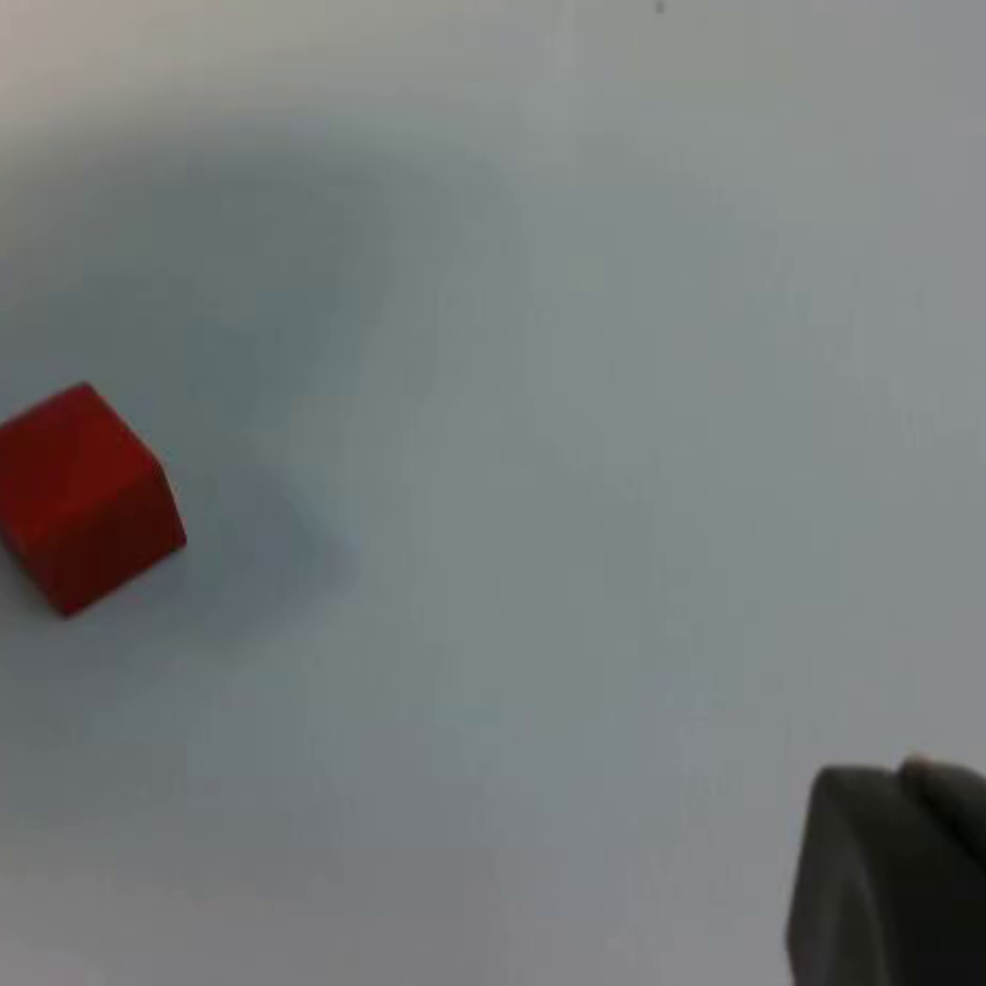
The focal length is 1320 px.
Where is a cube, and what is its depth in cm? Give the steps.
Pixel: (72, 496)
Edge pixels: (25, 411), (127, 580)
Size in the image = √((127 − 25)² + (580 − 411)²) = 197 px
Physical size ≈ 6.6 cm
Depth = focal length × physical size ÷ size in the image = 1320 × 6.6 ÷ 197 = 44.2 cm
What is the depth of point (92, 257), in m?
0.552
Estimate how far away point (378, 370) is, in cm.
50.7
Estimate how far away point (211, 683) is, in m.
0.432
